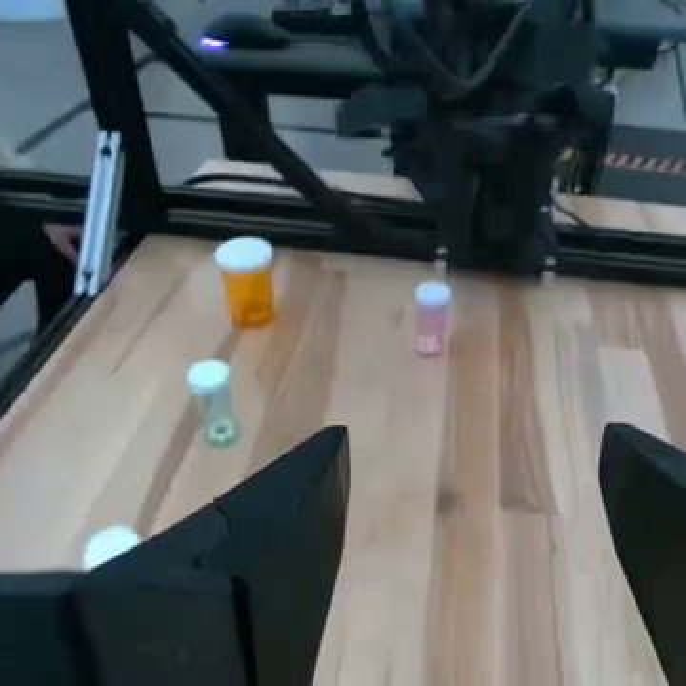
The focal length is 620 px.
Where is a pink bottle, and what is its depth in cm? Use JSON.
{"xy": [431, 292], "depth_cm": 49.5}
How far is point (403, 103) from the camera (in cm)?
34.8
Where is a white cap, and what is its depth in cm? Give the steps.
Location: (244, 254)
Opposite edges: (216, 255), (271, 255)
Size in pixels = 271 - 216 = 55 px
Actual size ≈ 4.5 cm
Depth = focal length · actual size / size in pixels = 620 · 4.5 / 55 = 50.7 cm
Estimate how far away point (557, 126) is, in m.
0.412
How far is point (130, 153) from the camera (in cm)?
58.9
